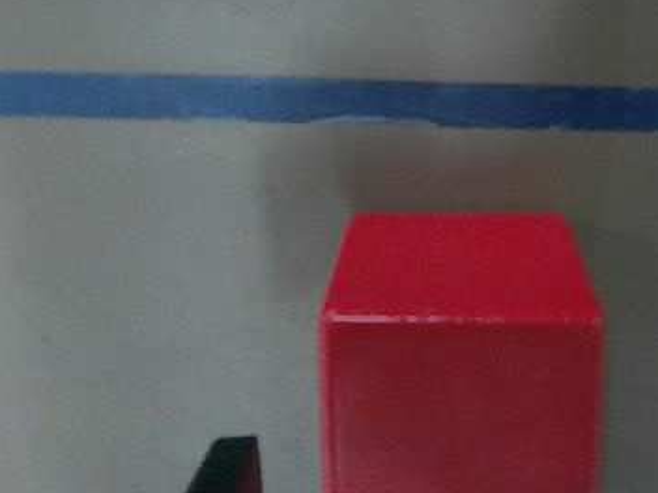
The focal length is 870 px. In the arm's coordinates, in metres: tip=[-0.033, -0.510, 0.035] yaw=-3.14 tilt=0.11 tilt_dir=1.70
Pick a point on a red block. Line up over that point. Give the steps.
Red block: pixel (458, 320)
Where the gripper would land: (517, 452)
Offset right in the image ≈ -0.011 m
Offset up in the image ≈ 0.029 m
Image right, in the arm's axes = (cos(yaw), sin(yaw)) = (cos(-3.14), sin(-3.14)) = (-1.000, -0.002)
Image up, in the arm's axes = (-sin(yaw), cos(yaw)) = (0.002, -1.000)
Move = offset right × image right + offset up × image up = -0.011 × (-1.000, -0.002) + 0.029 × (0.002, -1.000) = (0.011, -0.029) m
Target = tip + move = (-0.033, -0.510) + (0.011, -0.029) = (-0.022, -0.539) m
Length of the move = √(0.011² + (-0.029)²) = 0.031 m
Lined up already (within 0.02 m)? 0.031 ≥ 0.02, so no
